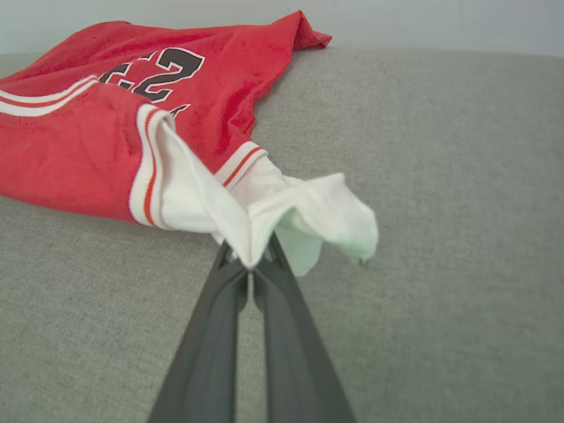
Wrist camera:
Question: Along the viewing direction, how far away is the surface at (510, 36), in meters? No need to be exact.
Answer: 0.41

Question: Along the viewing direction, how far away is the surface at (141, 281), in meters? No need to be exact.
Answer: 0.17

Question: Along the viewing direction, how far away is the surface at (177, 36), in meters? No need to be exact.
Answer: 0.31

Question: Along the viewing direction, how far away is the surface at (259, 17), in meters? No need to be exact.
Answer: 0.44

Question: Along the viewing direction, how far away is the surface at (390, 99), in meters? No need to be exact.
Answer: 0.25

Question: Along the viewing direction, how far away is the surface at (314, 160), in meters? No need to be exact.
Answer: 0.21

